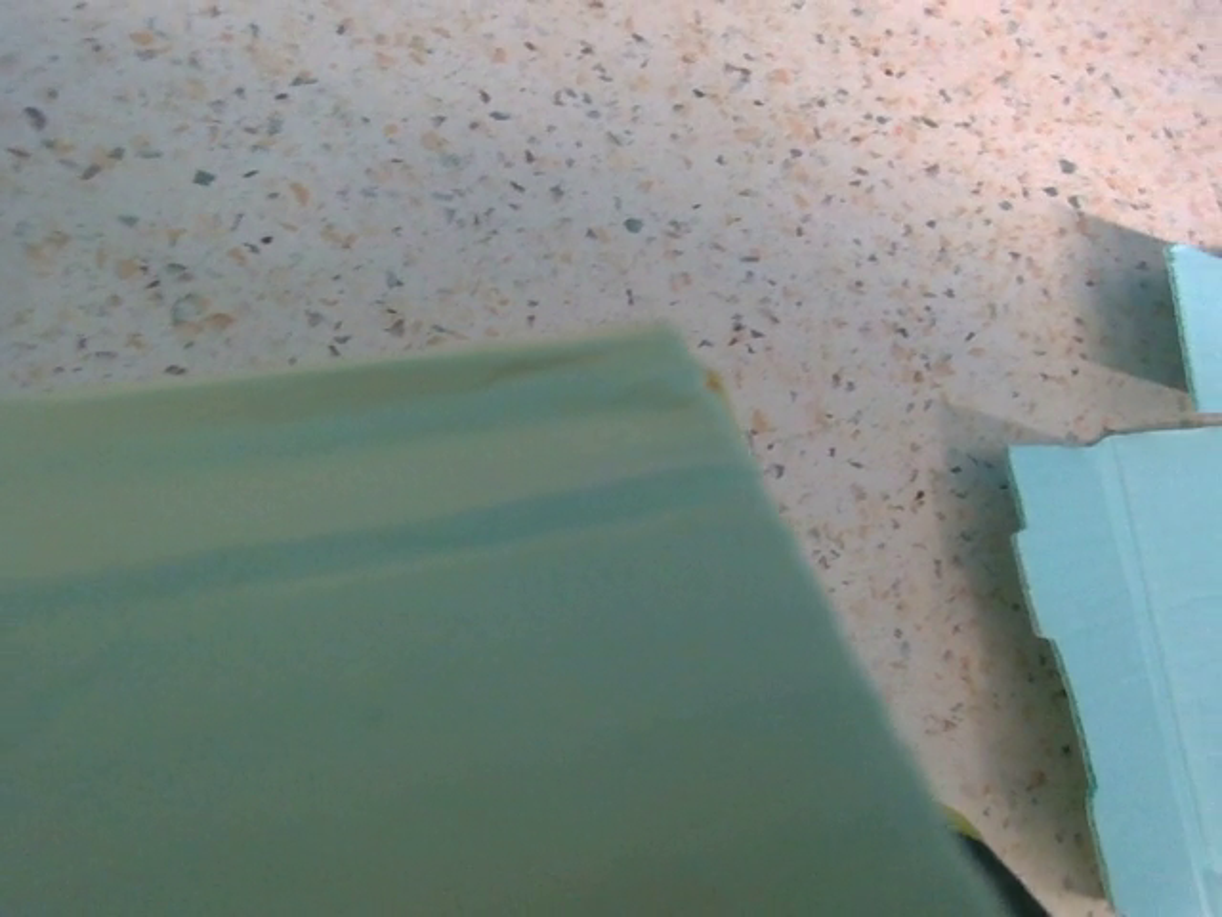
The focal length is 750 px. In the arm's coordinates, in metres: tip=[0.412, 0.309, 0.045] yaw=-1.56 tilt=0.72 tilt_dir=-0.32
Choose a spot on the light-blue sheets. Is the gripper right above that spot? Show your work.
Light-blue sheets: pixel (1146, 631)
Spot straight below the gripper: (571, 717)
Offset right in the image ≈ 0.122 m
Offset up in the image ≈ 0.012 m
Image right, in the arm's axes = (cos(yaw), sin(yaw)) = (cos(-1.56), sin(-1.56)) = (0.011, -1.000)
Image up, in the arm's axes = (-sin(yaw), cos(yaw)) = (1.000, 0.011)
Move = offset right × image right + offset up × image up = 0.122 × (0.011, -1.000) + 0.012 × (1.000, 0.011) = (0.013, -0.122) m
New position = tip + move = (0.412, 0.309) + (0.013, -0.122) = (0.425, 0.187) m
Length of the move = √(0.013² + (-0.122)²) = 0.123 m
Lined up (within 0.02 m)? 0.123 ≥ 0.02, so no
